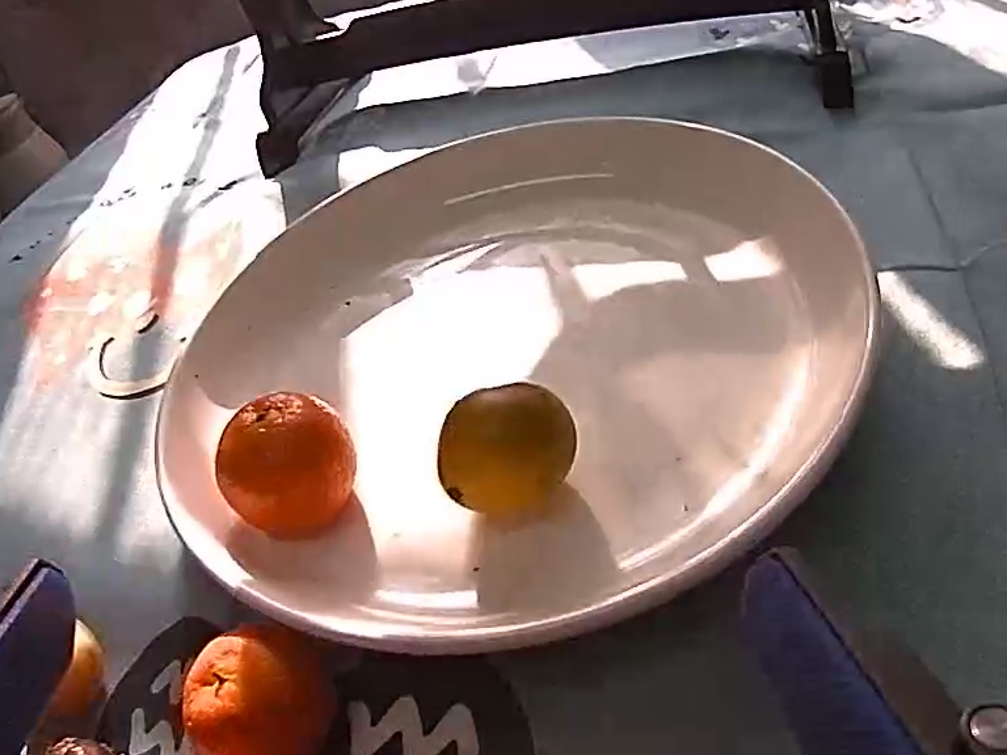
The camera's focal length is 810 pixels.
Q: To protect a centred gripper from the white plate near (668, 274), on which side should a bumper pad go, left or right?
A) left
B) right
A: B) right
Q: Laying a cloth over one half of the frame, left or right, which half leaves the part of the white plate near (668, 274) uncovered?
A) left
B) right
A: A) left
